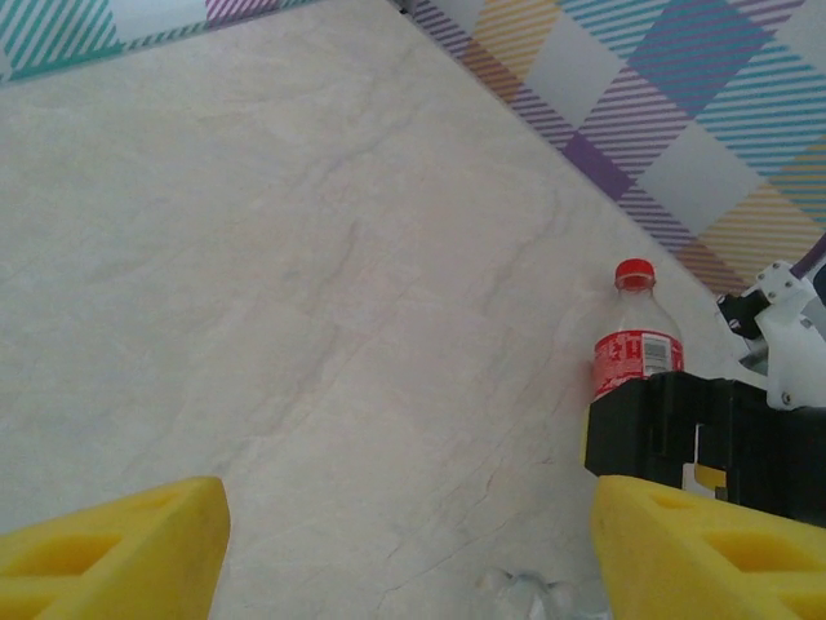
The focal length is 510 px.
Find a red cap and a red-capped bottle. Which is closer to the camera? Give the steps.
Red cap: at (635, 271), depth ≈ 43.6 cm
Red-capped bottle: at (640, 342), depth ≈ 35.6 cm
Comparison: 35.6 < 43.6
Answer: red-capped bottle
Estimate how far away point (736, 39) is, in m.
0.430
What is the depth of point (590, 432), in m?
0.286
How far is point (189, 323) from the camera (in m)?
0.336
